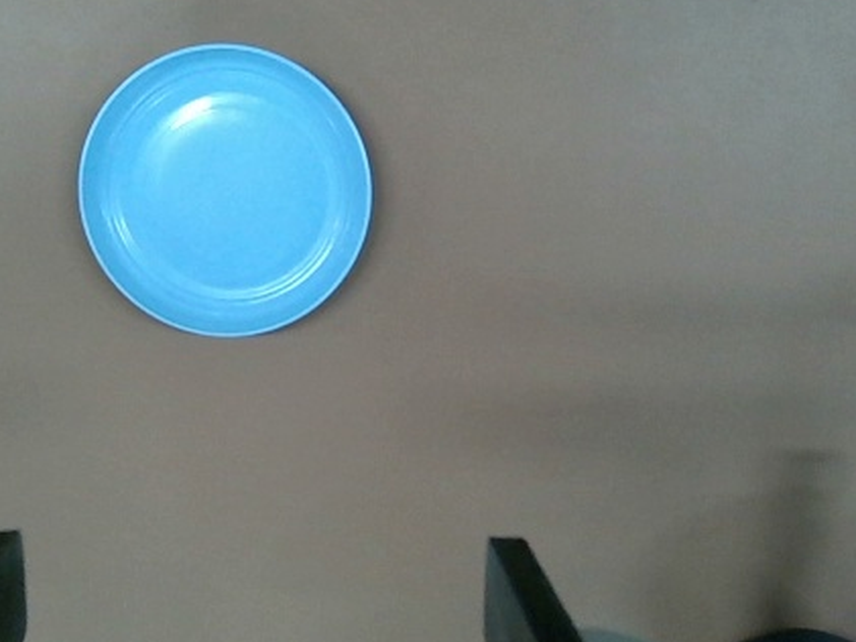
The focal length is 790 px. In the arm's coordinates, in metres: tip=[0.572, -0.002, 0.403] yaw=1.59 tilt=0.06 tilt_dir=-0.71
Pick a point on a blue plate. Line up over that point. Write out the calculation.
Blue plate: pixel (224, 179)
Going straight down, the gripper lands at: (315, 265)
Gap right in the image ≈ -0.062 m
Gap up in the image ≈ 0.060 m
Image right, in the arm's axes = (cos(yaw), sin(yaw)) = (cos(1.59), sin(1.59)) = (-0.019, 1.000)
Image up, in the arm's axes = (-sin(yaw), cos(yaw)) = (-1.000, -0.019)
Move = gap right × image right + gap up × image up = -0.062 × (-0.019, 1.000) + 0.060 × (-1.000, -0.019) = (-0.059, -0.063) m
Target = tip + move = (0.572, -0.002) + (-0.059, -0.063) = (0.513, -0.065) m
Length of the move = √((-0.059)² + (-0.063)²) = 0.086 m
Lined up already (within 0.02 m)? 0.086 ≥ 0.02, so no
